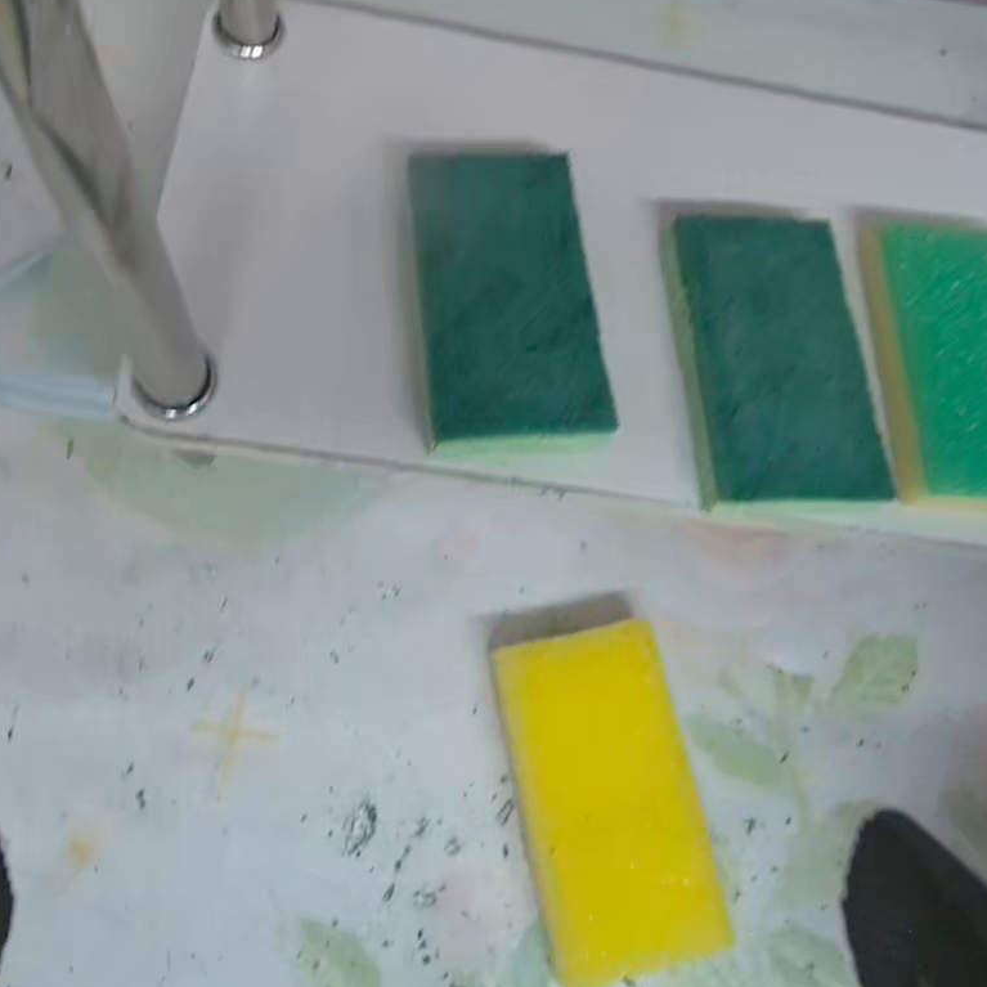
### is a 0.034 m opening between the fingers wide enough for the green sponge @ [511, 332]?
no

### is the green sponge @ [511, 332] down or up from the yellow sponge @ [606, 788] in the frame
up

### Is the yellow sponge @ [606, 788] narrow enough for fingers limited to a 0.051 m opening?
no

